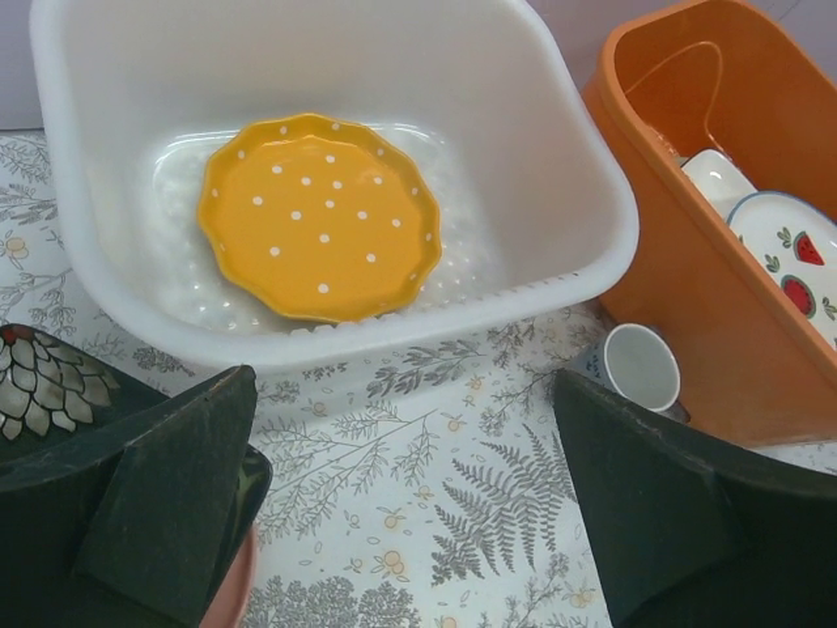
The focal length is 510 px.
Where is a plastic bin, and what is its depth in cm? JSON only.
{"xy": [693, 77], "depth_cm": 53.3}
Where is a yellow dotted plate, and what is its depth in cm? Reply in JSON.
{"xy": [318, 216], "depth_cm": 42.3}
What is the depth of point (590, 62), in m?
0.553
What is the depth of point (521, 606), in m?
0.372
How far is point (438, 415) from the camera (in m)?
0.407
